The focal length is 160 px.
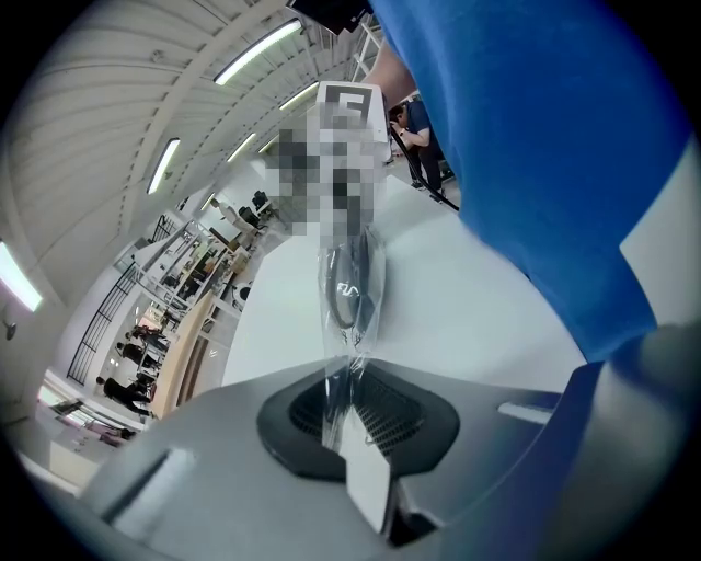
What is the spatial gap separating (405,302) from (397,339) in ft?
0.160

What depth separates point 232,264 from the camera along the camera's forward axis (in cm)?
371.5

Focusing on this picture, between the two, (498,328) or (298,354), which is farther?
(298,354)

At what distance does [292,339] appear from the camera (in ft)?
0.912

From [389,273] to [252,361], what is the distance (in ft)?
1.073

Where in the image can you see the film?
[348, 352]

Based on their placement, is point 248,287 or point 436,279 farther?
point 248,287

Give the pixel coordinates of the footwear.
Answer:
(353, 288)

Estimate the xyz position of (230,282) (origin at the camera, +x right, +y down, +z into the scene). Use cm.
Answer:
(-315.2, 12.8, 390.2)

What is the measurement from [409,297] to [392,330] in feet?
0.159

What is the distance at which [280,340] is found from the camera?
0.962ft

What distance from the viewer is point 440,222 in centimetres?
25.5

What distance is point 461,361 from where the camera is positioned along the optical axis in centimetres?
13.1

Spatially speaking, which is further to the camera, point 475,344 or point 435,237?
point 435,237

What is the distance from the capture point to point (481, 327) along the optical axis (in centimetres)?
13.8

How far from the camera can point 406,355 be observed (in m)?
0.164

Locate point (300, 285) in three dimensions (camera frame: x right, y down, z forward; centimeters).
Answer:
(-10.9, 1.9, 37.3)

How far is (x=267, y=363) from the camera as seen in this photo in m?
0.272

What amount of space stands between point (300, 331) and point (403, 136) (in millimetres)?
1636
